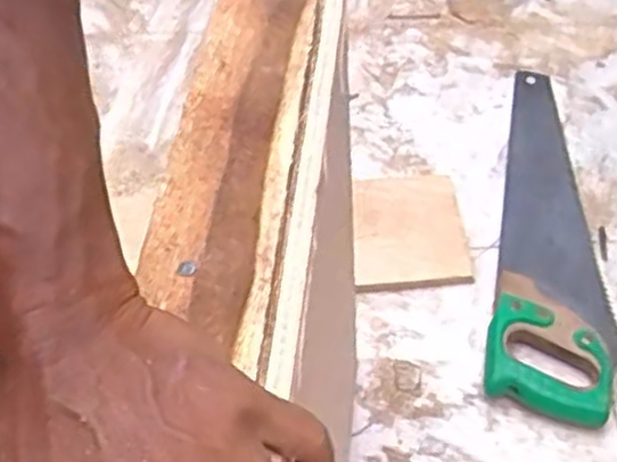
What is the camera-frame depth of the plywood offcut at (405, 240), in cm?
89.5
